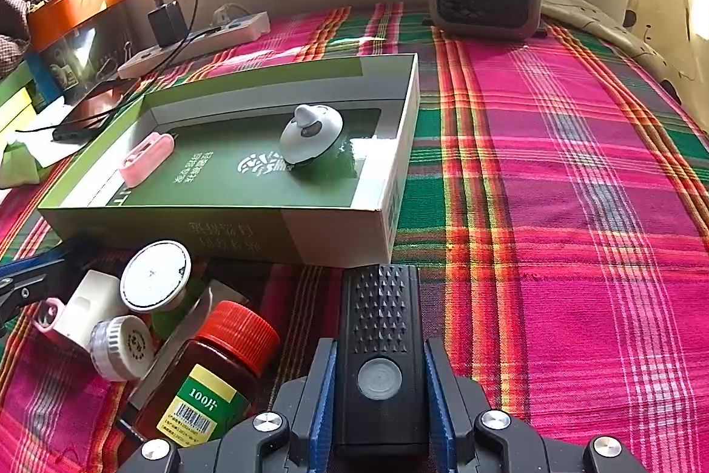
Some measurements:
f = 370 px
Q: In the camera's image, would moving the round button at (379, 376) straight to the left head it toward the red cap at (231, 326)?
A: yes
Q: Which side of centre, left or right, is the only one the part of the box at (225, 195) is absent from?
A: right
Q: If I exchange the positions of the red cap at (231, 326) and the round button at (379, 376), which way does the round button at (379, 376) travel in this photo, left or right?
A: left
